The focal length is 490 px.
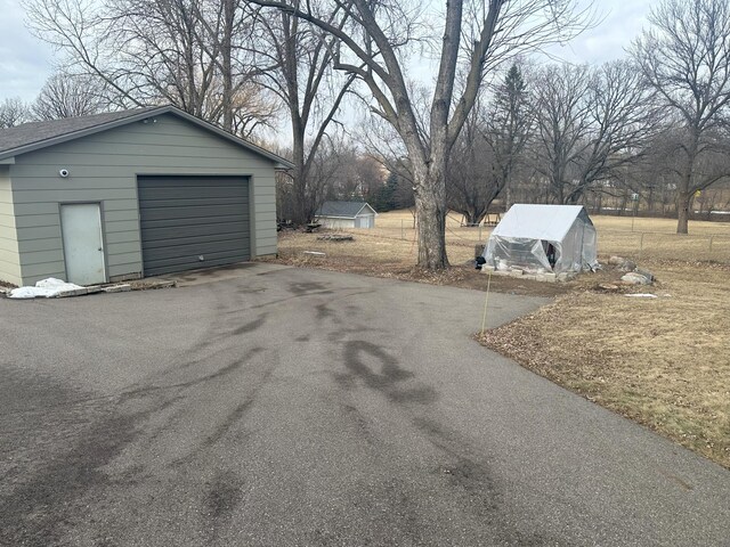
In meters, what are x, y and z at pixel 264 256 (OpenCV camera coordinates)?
(-3.26, -0.53, 15.98)

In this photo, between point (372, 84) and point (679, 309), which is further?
point (372, 84)

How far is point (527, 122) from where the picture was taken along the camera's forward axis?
125 feet

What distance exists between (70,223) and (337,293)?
6.26m

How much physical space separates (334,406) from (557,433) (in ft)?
6.91

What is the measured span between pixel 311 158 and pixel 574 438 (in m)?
25.1

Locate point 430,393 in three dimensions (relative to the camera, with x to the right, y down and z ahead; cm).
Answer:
(71, 131, 537)

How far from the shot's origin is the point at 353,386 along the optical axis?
5500 mm

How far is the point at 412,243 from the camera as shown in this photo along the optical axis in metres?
24.1

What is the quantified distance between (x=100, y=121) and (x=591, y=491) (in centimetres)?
1278

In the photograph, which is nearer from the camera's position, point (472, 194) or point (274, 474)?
point (274, 474)

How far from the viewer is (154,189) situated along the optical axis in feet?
42.3

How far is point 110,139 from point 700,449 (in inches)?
495

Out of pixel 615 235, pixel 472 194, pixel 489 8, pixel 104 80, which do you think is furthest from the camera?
pixel 472 194

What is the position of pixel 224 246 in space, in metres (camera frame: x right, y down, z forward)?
(-4.25, -0.81, 14.92)

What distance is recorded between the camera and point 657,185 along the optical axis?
4800 centimetres

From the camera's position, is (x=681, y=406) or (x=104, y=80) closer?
(x=681, y=406)

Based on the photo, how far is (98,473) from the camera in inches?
143

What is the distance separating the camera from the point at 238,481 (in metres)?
3.57

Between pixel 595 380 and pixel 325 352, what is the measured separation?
3.40 m

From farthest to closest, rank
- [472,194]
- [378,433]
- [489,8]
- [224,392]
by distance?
[472,194] → [489,8] → [224,392] → [378,433]

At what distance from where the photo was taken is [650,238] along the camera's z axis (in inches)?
1134

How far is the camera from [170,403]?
4.93m
